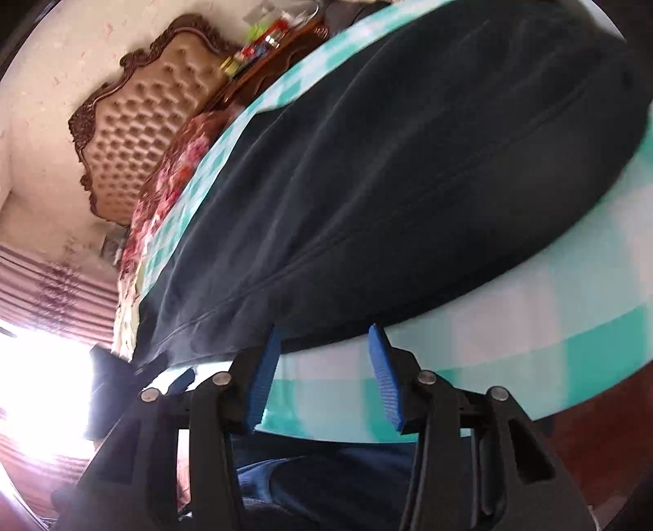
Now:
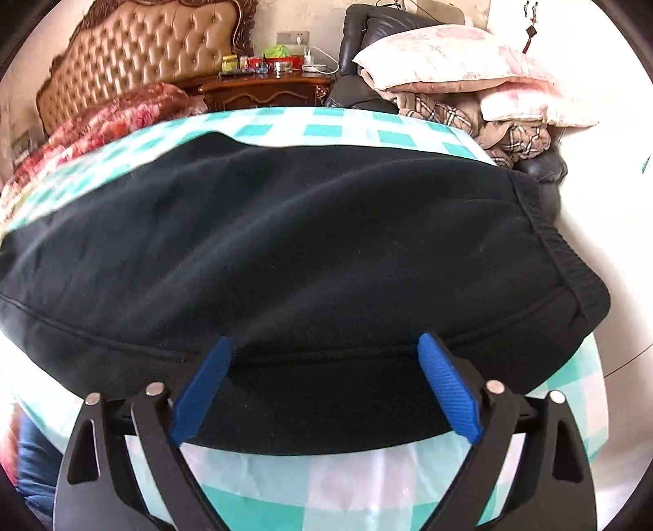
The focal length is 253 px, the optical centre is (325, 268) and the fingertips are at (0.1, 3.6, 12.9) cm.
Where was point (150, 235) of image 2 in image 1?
[256, 203]
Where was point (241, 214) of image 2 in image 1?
[308, 143]
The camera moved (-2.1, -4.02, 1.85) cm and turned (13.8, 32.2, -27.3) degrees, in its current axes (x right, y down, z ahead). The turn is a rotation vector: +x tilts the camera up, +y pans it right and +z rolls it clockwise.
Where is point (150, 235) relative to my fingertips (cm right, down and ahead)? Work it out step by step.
In image 1: (256, 203)
Lens distortion: large, but it has little effect on this depth
Without the rotation = (256, 203) rotated by (-13.8, -32.2, 27.3) degrees = (110, 182)
Shift in y = 182 − 235 = -53 px
Pixels from centre = 182 − 268 = -86 px
Depth = (focal length × move down − pixels from centre × move ahead) / shift = (253 × (-4.02) − (-86) × 1.85) / (-53) = (-1017.06 − (-159.1)) / (-53) = -857.96 / (-53) = 16.2 cm
Right of the camera ≈ -13.6 cm
Down from the camera ≈ -2.6 cm
From the fingertips = (right, down, depth) − fingertips = (-13.6, -2.6, 16.2) − (0.1, 3.6, 12.9) = (-13.7, -6.2, 3.3) cm
Between the fingers? no
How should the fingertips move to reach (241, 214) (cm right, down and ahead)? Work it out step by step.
In image 1: (308, 143)
Lens distortion: too large to triangulate
Depth ≈ 17.9 cm
Right of the camera ≈ -6.2 cm
Down from the camera ≈ -4.1 cm
From the fingertips = (right, down, depth) − fingertips = (-6.2, -4.1, 17.9) − (0.1, 3.6, 12.9) = (-6.3, -7.7, 5.0) cm
Between the fingers? no
